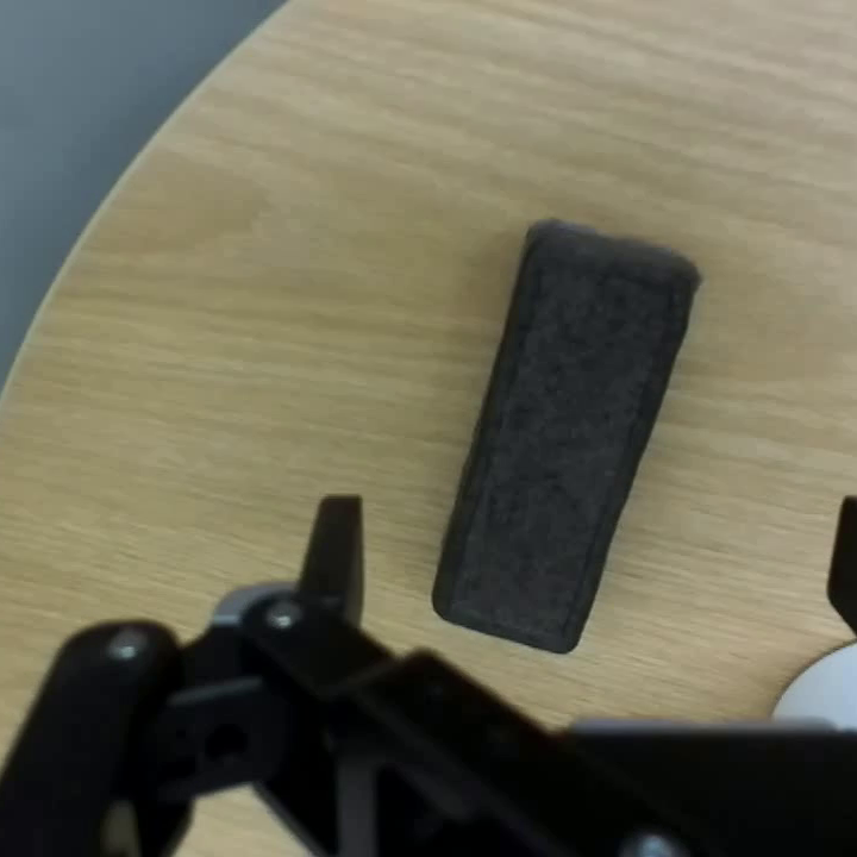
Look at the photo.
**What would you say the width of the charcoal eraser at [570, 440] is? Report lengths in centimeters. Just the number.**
5.0

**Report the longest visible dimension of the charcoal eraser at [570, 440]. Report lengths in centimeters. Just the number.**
13.3

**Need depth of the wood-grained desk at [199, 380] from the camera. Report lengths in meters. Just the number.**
0.308

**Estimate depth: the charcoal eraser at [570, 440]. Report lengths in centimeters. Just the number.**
26.4

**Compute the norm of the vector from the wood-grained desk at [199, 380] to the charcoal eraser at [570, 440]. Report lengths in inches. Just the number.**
5.2

